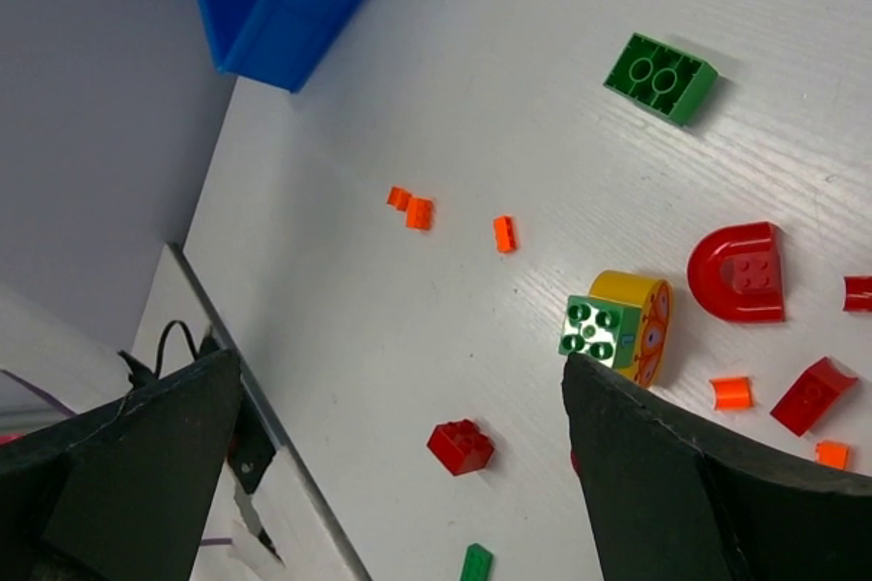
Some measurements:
**in this photo, which way does the small red brick at pixel (462,446) have to slide to end up at the green block at pixel (619,329): right or left?
[A] left
[B] right**
B

**Which way, left or right, should the small red brick at pixel (462,446) be dragged across the image to reach the red arch?
[A] right
[B] left**
A

**Which is it in the photo: is the small red brick at pixel (462,446) to the left or to the right of the green brick at pixel (658,78)?
[A] right
[B] left**
B

**Compared with the small red brick at pixel (462,446), is the green brick at pixel (658,78) down or up in the picture?
[A] up
[B] down**
A

**Moving the green brick at pixel (658,78) toward the green block at pixel (619,329): up or down, as seen in the picture?
[A] up
[B] down**
B

